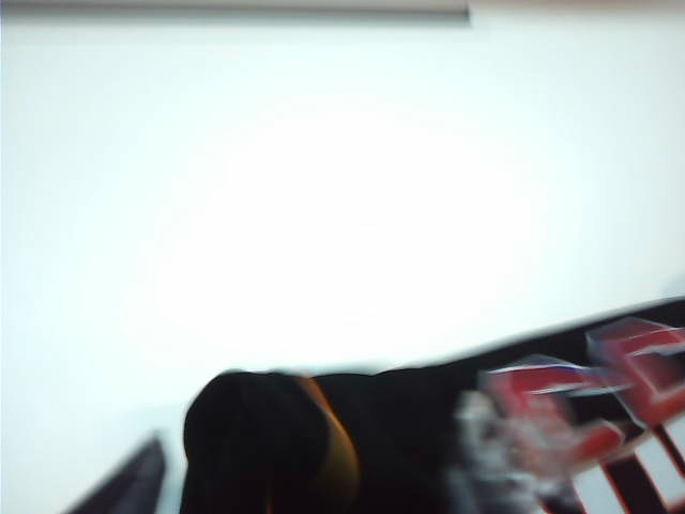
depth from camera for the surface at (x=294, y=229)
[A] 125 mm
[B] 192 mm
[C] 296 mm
[C] 296 mm

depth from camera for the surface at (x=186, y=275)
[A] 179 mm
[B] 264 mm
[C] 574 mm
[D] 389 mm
[B] 264 mm

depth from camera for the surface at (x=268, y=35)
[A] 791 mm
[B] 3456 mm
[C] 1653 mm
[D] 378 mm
[D] 378 mm

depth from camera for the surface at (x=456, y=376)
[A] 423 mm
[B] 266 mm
[B] 266 mm

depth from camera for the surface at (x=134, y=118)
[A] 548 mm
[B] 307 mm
[B] 307 mm

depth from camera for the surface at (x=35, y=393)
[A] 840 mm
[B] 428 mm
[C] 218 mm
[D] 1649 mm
[C] 218 mm

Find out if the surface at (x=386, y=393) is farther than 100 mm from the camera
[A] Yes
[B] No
[A] Yes

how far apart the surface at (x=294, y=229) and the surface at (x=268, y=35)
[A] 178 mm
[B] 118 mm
[A] 178 mm

